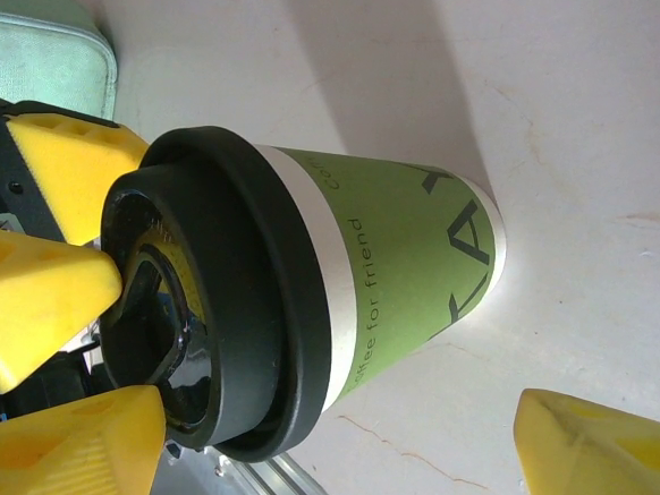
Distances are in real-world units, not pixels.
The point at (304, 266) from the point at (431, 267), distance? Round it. 5 cm
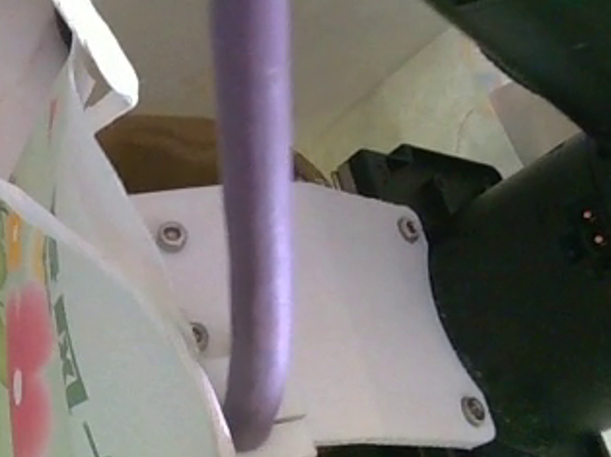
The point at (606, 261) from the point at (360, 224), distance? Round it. 5 cm
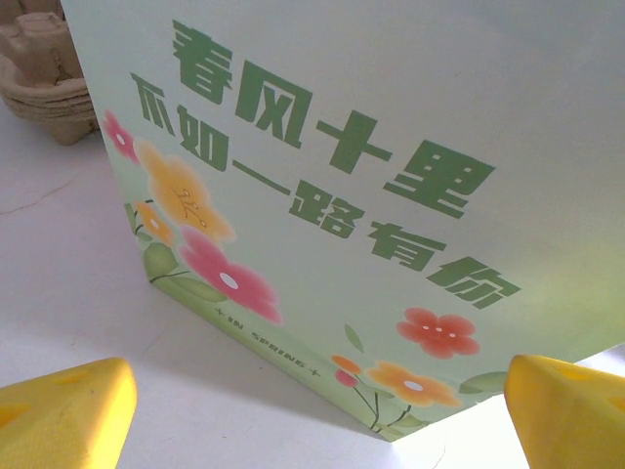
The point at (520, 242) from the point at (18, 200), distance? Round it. 36 cm
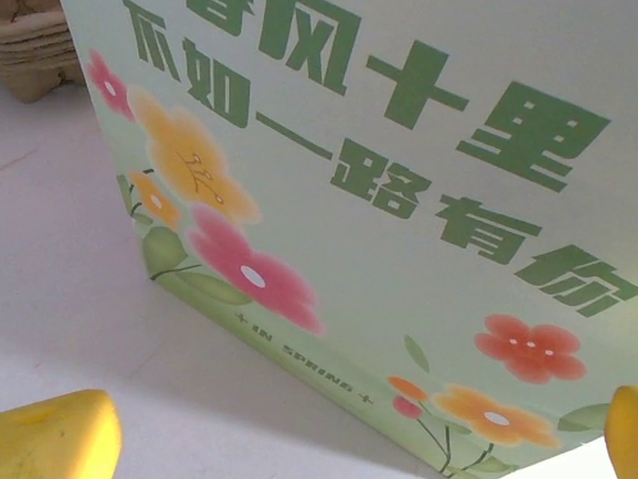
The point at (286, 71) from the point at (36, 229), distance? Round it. 25 cm
